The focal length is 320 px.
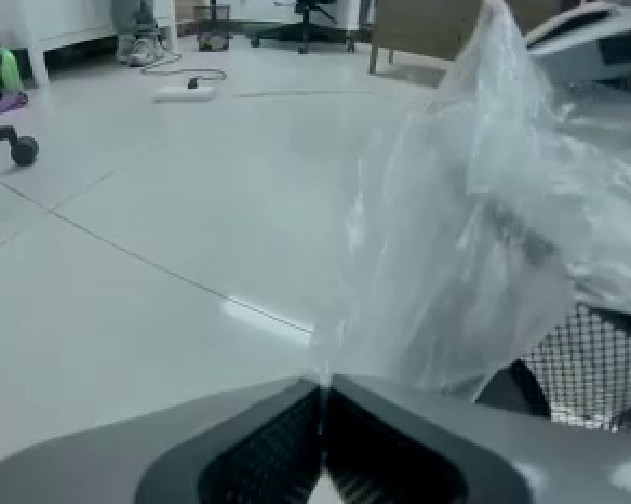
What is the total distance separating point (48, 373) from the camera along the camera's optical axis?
0.300 meters

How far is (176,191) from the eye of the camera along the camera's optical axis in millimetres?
569

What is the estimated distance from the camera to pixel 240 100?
0.980m

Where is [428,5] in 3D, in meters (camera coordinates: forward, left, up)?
(1.119, -0.480, 1.044)

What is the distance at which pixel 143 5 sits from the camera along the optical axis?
1.271 m

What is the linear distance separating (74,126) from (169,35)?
1392 millimetres

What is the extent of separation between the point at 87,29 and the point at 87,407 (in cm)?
185.1

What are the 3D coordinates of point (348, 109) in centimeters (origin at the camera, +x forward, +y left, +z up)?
(97.2, -10.5, 45.3)

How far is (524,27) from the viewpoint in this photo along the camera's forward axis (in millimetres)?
1012

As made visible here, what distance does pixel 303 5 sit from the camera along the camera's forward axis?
1767mm

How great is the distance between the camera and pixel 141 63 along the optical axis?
4.570 feet

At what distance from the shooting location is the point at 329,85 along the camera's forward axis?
1.186m

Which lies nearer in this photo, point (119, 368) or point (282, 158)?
point (119, 368)

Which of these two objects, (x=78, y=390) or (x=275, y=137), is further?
(x=275, y=137)

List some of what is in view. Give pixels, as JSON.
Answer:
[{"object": "film", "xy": [511, 191]}]

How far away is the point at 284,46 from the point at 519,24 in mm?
1462

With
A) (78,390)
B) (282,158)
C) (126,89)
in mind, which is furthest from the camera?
(126,89)

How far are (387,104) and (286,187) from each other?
0.662 m
